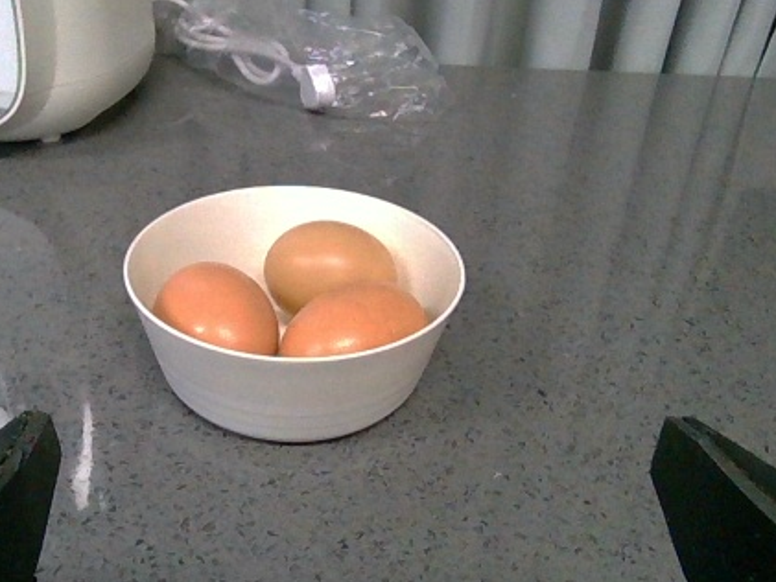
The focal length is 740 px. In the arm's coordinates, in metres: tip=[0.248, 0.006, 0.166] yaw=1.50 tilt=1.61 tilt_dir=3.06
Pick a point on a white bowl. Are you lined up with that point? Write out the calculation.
White bowl: at (268, 398)
Where the gripper would land, going straight down: below the image
Offset right in the image ~ -0.014 m
Offset up in the image ~ 0.100 m
Image right, in the arm's axes = (cos(yaw), sin(yaw)) = (cos(1.50), sin(1.50)) = (0.071, 0.997)
Image up, in the arm's axes = (-sin(yaw), cos(yaw)) = (-0.997, 0.071)
Move = offset right * image right + offset up * image up = -0.014 * (0.071, 0.997) + 0.100 * (-0.997, 0.071) = (-0.101, -0.007) m
Target = tip + move = (0.248, 0.006) + (-0.101, -0.007) = (0.147, -0.001) m
Length of the move = sqrt((-0.101)**2 + (-0.007)**2) = 0.101 m
Lined up (within 0.02 m)? 0.101 >= 0.02, so no
